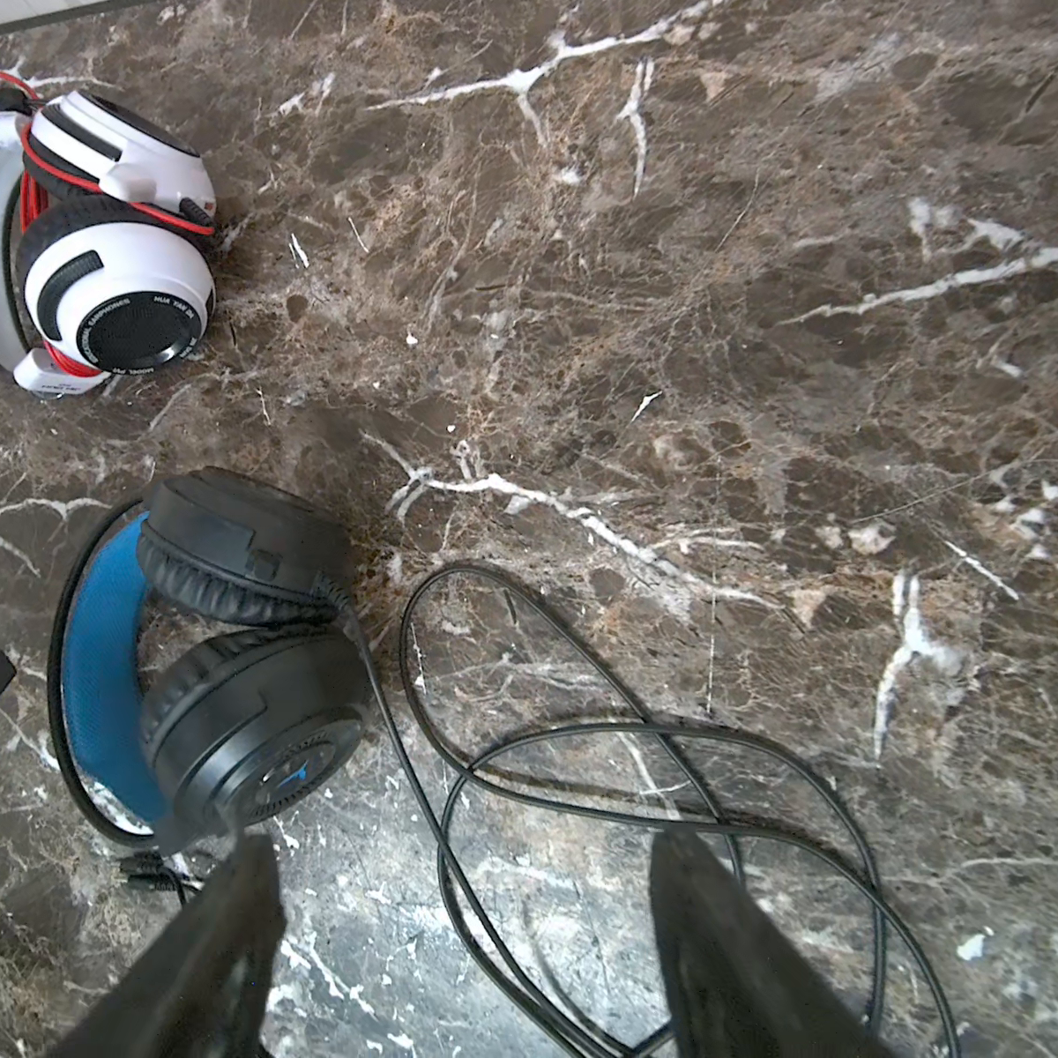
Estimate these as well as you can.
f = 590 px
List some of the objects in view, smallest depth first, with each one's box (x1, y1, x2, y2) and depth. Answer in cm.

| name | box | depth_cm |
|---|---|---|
| black headphones | [47, 468, 370, 853] | 23.4 |
| black cable | [118, 850, 203, 907] | 34.5 |

